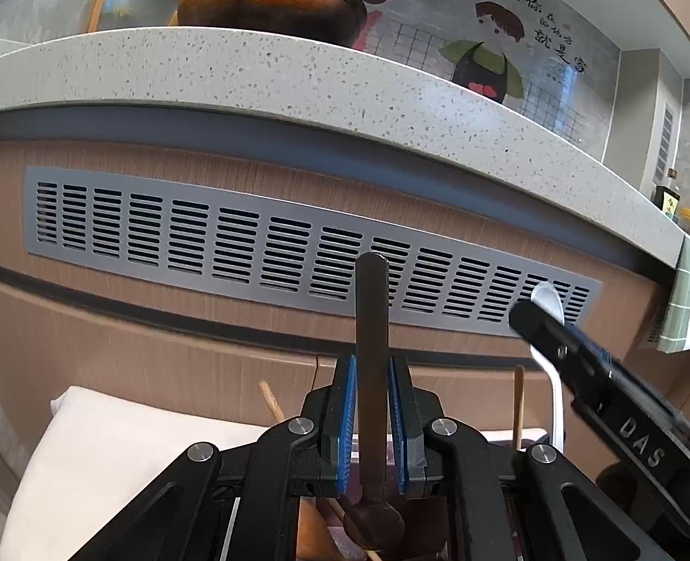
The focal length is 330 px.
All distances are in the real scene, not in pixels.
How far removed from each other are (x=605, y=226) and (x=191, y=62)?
357mm

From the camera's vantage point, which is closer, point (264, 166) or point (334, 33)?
point (264, 166)

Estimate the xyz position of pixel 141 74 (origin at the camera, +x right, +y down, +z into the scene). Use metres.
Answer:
(-0.133, -0.129, 0.148)

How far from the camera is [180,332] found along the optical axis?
0.854 feet

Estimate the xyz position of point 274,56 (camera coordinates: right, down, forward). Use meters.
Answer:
(-0.045, -0.132, 0.158)

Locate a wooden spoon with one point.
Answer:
[315, 539]

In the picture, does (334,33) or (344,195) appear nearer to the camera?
(344,195)

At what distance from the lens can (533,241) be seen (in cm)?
25.4

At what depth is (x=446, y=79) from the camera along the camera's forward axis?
682 millimetres

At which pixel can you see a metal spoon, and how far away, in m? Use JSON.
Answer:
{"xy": [372, 343], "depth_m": 0.106}

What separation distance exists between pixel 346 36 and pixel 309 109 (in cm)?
33.6

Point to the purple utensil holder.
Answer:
(422, 550)

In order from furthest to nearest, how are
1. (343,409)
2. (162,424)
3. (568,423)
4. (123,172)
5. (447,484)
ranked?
(568,423), (162,424), (123,172), (343,409), (447,484)

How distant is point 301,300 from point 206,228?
90mm

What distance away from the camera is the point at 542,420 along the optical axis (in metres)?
0.361

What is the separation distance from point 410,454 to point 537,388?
1.160 ft

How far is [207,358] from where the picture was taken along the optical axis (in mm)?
264

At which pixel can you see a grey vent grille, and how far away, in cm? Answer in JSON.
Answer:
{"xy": [262, 247], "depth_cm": 22.9}

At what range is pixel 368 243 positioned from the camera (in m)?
0.238

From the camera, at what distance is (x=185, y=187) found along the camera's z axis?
8.07 inches

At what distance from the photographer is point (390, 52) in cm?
64.7
